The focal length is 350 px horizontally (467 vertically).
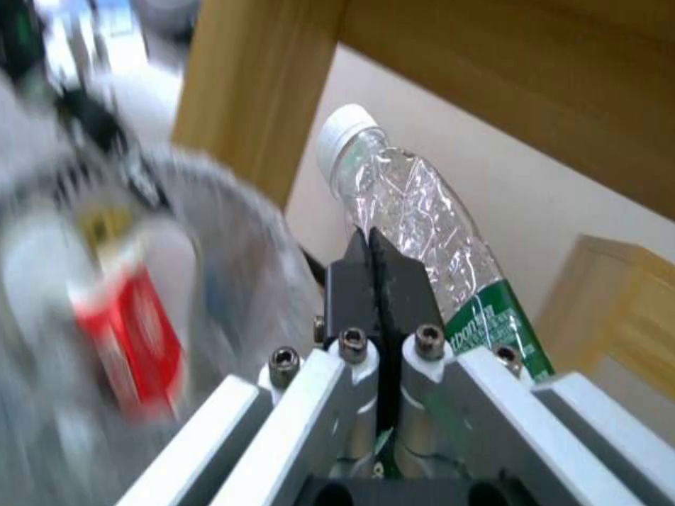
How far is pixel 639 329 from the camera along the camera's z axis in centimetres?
33.8

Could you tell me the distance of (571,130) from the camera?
1.959ft

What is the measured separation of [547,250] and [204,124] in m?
0.839

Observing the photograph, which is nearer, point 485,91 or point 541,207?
point 485,91

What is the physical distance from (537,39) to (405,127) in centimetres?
41.0

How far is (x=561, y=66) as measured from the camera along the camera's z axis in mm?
597

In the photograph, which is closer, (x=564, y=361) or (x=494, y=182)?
(x=564, y=361)

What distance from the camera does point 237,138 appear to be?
68.4cm

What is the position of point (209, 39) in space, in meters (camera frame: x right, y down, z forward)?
(-0.210, -0.264, 0.558)

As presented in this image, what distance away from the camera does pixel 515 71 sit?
638mm

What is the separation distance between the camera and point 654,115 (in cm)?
53.9

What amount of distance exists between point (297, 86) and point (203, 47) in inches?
10.52

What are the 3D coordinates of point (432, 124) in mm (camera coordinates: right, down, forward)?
(268, -271, 958)

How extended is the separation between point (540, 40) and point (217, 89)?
0.586 m

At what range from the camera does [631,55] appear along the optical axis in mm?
546

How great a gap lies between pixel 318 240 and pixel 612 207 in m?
0.817

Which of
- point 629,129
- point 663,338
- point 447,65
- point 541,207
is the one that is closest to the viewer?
point 663,338

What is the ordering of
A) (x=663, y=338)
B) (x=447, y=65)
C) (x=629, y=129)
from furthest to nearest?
1. (x=447, y=65)
2. (x=629, y=129)
3. (x=663, y=338)

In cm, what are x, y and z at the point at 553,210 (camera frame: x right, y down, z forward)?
(55.0, -8.2, 86.4)

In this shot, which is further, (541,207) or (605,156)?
(541,207)

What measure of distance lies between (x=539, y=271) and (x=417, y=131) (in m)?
0.431

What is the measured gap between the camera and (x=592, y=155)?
23.03 inches

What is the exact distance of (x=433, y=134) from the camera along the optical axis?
3.144 feet
